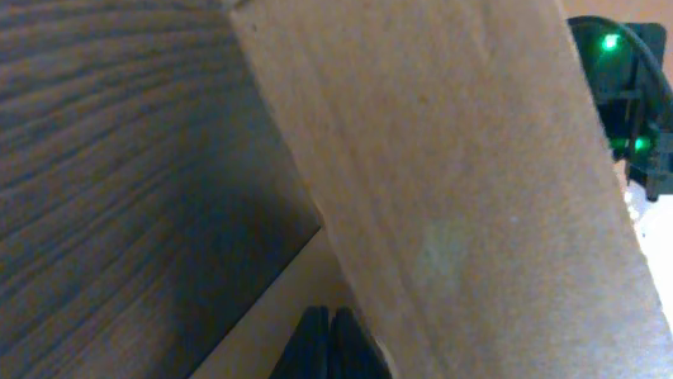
The z-distance from the camera to point (173,117) is 3in.
The range from the camera to point (586,316) is 3in.
By my estimate, point (427,342) is 3in from the camera.
The range from the camera to point (668,75) is 27in.
Going straight from point (430,145) to point (173,117) covers 2in.
From the viewpoint of this photo, point (451,194) is 3in away.
The 3D distance between point (451,194) and point (331,70) comes to 1in.
